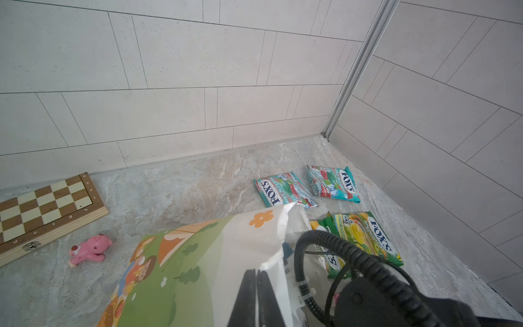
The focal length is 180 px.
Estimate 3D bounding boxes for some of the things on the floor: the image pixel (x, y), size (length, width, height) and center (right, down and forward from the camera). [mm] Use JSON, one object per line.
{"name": "pink plush toy", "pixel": [93, 249], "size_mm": [64, 31, 36], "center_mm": [-317, 154, 319]}

